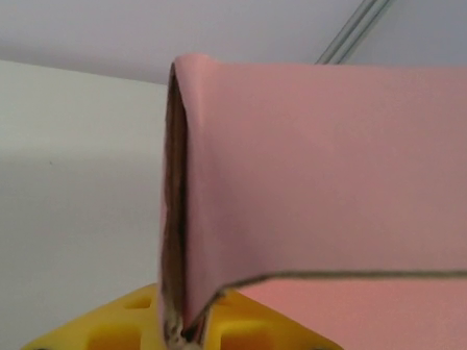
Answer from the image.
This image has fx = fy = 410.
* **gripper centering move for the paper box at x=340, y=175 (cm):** right by 2 and up by 4
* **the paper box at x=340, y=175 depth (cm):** 6
